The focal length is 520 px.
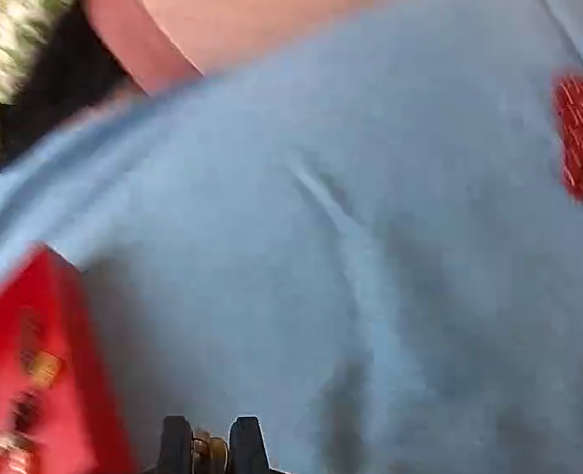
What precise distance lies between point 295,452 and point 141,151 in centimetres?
35.2

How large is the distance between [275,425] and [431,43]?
0.266 meters

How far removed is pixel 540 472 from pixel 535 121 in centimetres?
17.1

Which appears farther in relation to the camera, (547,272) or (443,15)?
(443,15)

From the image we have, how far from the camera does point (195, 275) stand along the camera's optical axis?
318mm

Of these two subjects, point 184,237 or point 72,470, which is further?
point 184,237

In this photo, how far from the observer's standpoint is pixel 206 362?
26.6 centimetres

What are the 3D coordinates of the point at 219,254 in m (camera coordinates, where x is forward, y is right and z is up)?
(0.316, -0.044, -0.010)

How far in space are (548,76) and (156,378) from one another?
0.279m

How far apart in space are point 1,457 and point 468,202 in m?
0.332

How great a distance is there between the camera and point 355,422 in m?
0.201

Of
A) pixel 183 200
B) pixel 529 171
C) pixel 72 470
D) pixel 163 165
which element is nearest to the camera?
pixel 529 171

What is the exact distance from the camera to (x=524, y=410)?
0.549 feet

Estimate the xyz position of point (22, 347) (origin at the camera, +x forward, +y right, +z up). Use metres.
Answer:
(0.352, -0.203, -0.082)

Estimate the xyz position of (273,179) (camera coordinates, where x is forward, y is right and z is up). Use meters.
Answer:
(0.335, -0.011, 0.037)

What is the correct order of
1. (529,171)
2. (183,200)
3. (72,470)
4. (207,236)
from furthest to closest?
1. (183,200)
2. (207,236)
3. (72,470)
4. (529,171)

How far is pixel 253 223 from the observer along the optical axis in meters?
0.317

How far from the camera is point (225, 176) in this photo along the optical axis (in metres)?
0.369

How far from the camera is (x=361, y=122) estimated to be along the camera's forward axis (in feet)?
1.054

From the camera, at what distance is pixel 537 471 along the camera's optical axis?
0.495 ft

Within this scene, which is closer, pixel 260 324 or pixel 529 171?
pixel 529 171

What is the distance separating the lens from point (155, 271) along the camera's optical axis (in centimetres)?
34.2

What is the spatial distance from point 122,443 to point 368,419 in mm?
132
